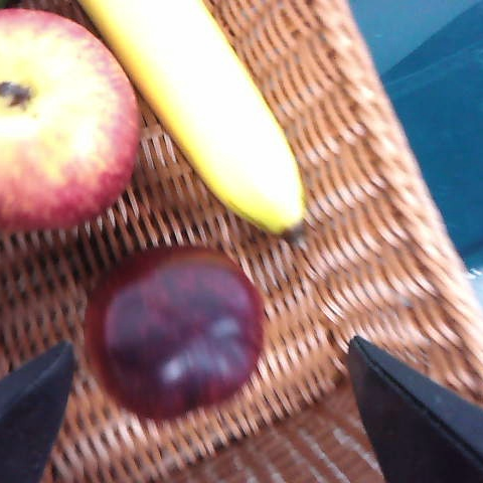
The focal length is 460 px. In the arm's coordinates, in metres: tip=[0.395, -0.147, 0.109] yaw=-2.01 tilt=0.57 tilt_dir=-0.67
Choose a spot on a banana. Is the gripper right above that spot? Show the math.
Banana: at (172, 49)
Going straight down, the gripper lands at: (210, 350)
Gap right in the image ≈ -0.012 m
Gap up in the image ≈ 0.105 m
Image right, in the arm's axes = (cos(yaw), sin(yaw)) = (cos(-2.01), sin(-2.01)) = (-0.425, -0.905)
Image up, in the arm's axes = (-sin(yaw), cos(yaw)) = (0.905, -0.425)
Move = gap right · image right + gap up · image up = -0.012 · (-0.425, -0.905) + 0.105 · (0.905, -0.425) = (0.100, -0.034) m
Target = tip + move = (0.395, -0.147) + (0.100, -0.034) = (0.495, -0.181) m
Length of the move = √(0.100² + (-0.034)²) = 0.106 m
Lined up (within 0.02 m)? 0.106 ≥ 0.02, so no
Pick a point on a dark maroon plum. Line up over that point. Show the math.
Dark maroon plum: at (175, 332)
Going straight down, the gripper lands at: (210, 350)
Gap right in the image ≈ -0.010 m
Gap up in the image ≈ 0.005 m
Image right, in the arm's axes = (cos(yaw), sin(yaw)) = (cos(-2.01), sin(-2.01)) = (-0.425, -0.905)
Image up, in the arm's axes = (-sin(yaw), cos(yaw)) = (0.905, -0.425)
Move = gap right · image right + gap up · image up = -0.010 · (-0.425, -0.905) + 0.005 · (0.905, -0.425) = (0.009, 0.007) m
Target = tip + move = (0.395, -0.147) + (0.009, 0.007) = (0.404, -0.140) m
Length of the move = √(0.009² + 0.007²) = 0.011 m
Already lined up (within 0.02 m)? 0.011 < 0.02, so yes
